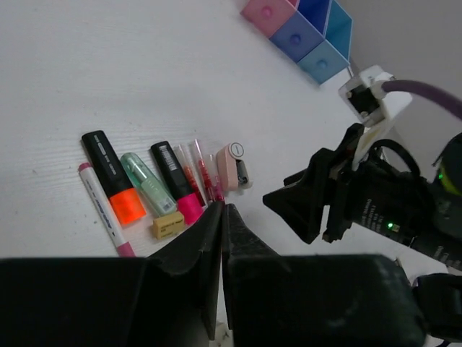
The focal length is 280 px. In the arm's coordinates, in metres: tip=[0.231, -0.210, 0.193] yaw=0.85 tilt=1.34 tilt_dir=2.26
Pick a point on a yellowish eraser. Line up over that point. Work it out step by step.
Yellowish eraser: pixel (167, 225)
Where the gripper would land: (131, 252)
Error right in the image ~ 0.032 m
Error up in the image ~ 0.028 m
Image right, in the arm's axes = (cos(yaw), sin(yaw)) = (cos(0.85), sin(0.85)) = (0.660, 0.751)
Image up, in the arm's axes = (-sin(yaw), cos(yaw)) = (-0.751, 0.660)
Move = error right * image right + error up * image up = 0.032 * (0.660, 0.751) + 0.028 * (-0.751, 0.660) = (0.000, 0.043) m
Goal = tip + move = (0.231, -0.210) + (0.000, 0.043) = (0.231, -0.167) m
Distance to move = sqrt(0.000**2 + 0.043**2) = 0.043 m
Lined up before moving (within 0.02 m)? 0.043 >= 0.02, so no
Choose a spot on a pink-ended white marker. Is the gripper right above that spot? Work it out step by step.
Pink-ended white marker: pixel (87, 173)
Where the gripper would land: (131, 252)
Error right in the image ~ -0.054 m
Error up in the image ~ 0.072 m
Image right, in the arm's axes = (cos(yaw), sin(yaw)) = (cos(0.85), sin(0.85)) = (0.660, 0.751)
Image up, in the arm's axes = (-sin(yaw), cos(yaw)) = (-0.751, 0.660)
Move = error right * image right + error up * image up = -0.054 * (0.660, 0.751) + 0.072 * (-0.751, 0.660) = (-0.090, 0.007) m
Goal = tip + move = (0.231, -0.210) + (-0.090, 0.007) = (0.141, -0.203) m
Distance to move = sqrt((-0.090)**2 + 0.007**2) = 0.090 m
Lined up (within 0.02 m)? 0.090 >= 0.02, so no
